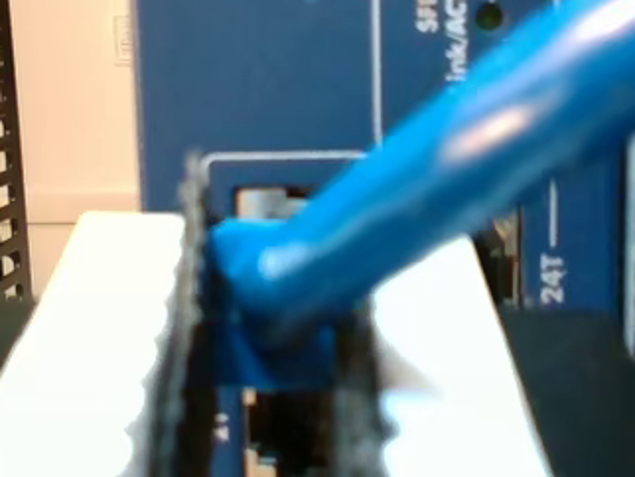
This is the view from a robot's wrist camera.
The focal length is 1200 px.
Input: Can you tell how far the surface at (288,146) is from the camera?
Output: 116 mm
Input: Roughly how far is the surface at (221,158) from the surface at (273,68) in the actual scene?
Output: 10 mm
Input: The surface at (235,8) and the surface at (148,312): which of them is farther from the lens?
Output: the surface at (235,8)
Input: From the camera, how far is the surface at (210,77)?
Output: 116 mm
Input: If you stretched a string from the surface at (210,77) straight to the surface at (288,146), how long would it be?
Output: 10 mm
